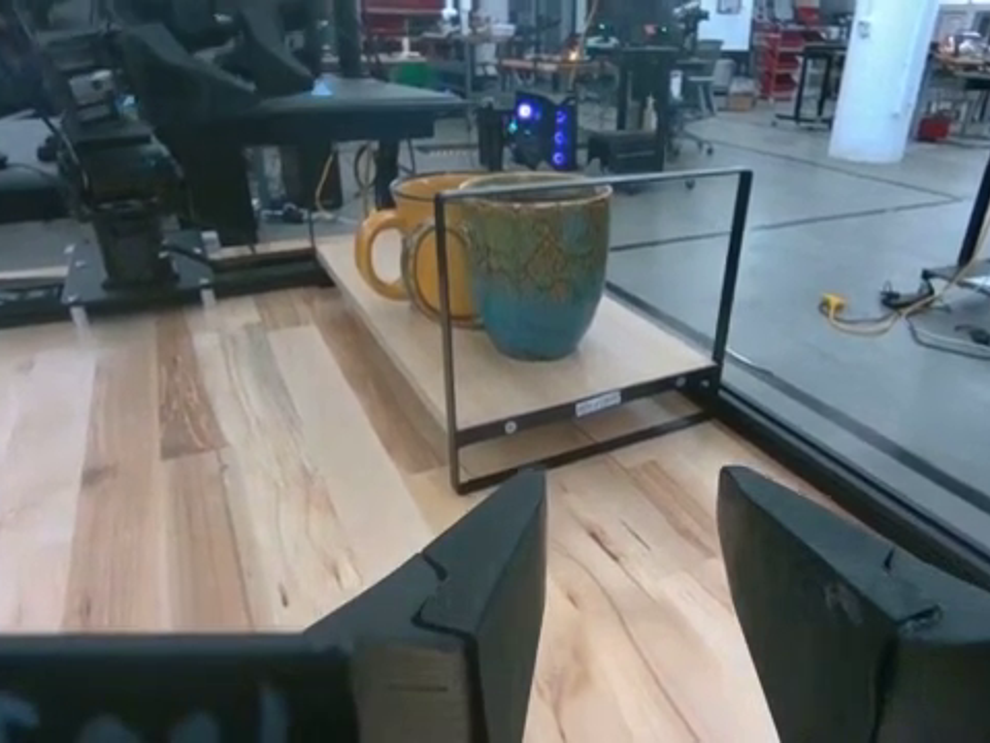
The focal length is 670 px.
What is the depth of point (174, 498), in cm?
39.8
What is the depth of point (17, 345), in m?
0.573
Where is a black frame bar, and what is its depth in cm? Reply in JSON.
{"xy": [702, 380], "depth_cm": 48.5}
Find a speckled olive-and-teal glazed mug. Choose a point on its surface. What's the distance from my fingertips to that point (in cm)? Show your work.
Where the fingertips would meet: pixel (634, 489), depth ≈ 10.9 cm
Speckled olive-and-teal glazed mug: pixel (537, 234), depth ≈ 41.6 cm
Ahead = object depth - fingertip depth = 41.6 - 10.9 = 30.7 cm
Right of the fingertips ≈ -3.0 cm
Down from the fingertips ≈ -10.6 cm
Distance = sqrt(ahead^2 + right^2 + down^2) = sqrt(30.7^2 + (-3.0)^2 + (-10.6)^2) = 32.6 cm
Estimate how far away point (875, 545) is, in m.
0.075
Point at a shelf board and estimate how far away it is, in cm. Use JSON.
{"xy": [630, 353], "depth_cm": 49.2}
